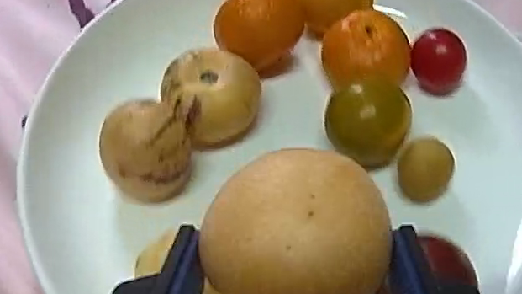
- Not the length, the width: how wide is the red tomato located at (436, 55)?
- about 29 millimetres
